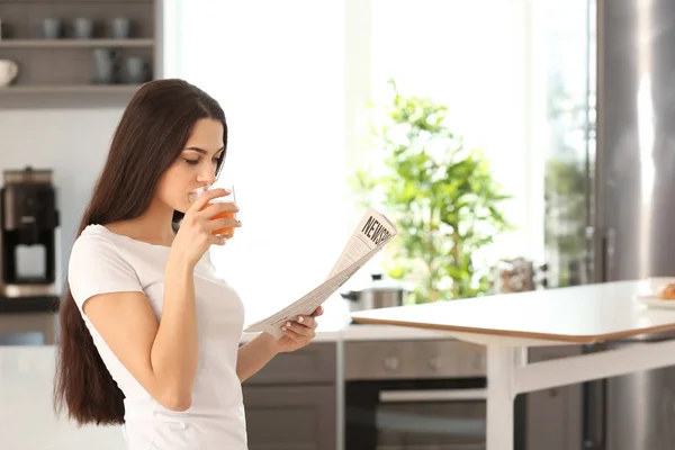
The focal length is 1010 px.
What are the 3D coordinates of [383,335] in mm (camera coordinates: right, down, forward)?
(171, 416, 3799)

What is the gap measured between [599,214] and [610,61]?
0.60m

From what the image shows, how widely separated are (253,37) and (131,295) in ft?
11.0

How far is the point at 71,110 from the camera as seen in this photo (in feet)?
14.9

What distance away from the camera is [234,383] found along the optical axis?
1.58 meters

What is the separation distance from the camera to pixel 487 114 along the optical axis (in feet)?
15.9

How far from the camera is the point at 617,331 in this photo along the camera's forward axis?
86.1 inches

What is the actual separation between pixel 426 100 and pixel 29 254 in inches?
75.6

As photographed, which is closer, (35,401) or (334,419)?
(35,401)

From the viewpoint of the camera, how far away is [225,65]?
4.64 meters

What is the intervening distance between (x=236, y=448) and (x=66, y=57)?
11.0ft

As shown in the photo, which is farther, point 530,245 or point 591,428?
point 530,245

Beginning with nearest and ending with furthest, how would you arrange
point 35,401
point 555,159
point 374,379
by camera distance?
point 35,401
point 374,379
point 555,159

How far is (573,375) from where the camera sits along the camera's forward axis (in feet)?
8.71

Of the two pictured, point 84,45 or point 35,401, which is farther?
point 84,45

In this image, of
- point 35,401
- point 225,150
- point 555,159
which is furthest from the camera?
point 555,159

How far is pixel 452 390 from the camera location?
12.6 ft

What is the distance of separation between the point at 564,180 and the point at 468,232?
0.49 m

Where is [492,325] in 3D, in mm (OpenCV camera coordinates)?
(349, 227, 2281)

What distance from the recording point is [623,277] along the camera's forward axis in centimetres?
399

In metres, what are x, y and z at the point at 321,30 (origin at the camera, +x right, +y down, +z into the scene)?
(-0.08, -0.91, 4.72)

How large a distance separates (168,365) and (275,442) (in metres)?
2.57

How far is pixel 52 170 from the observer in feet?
14.0
